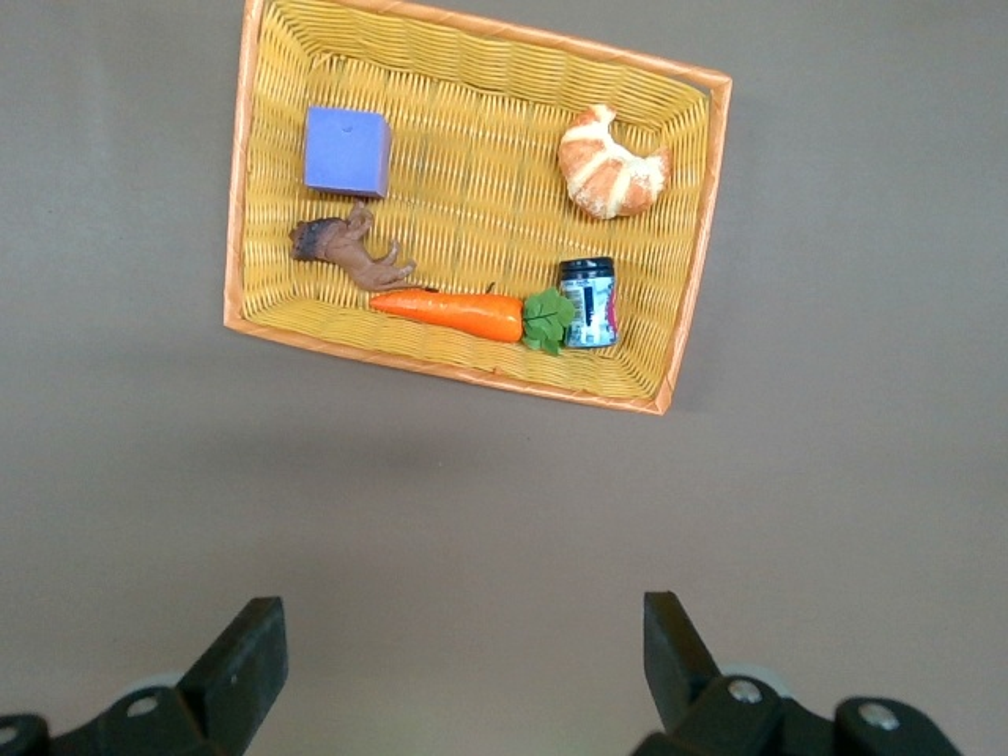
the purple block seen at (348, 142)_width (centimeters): 7
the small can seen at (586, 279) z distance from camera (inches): 21
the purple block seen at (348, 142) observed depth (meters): 0.50
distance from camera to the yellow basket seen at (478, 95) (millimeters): 548
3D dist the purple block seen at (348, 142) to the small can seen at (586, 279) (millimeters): 228
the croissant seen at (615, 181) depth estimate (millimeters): 515
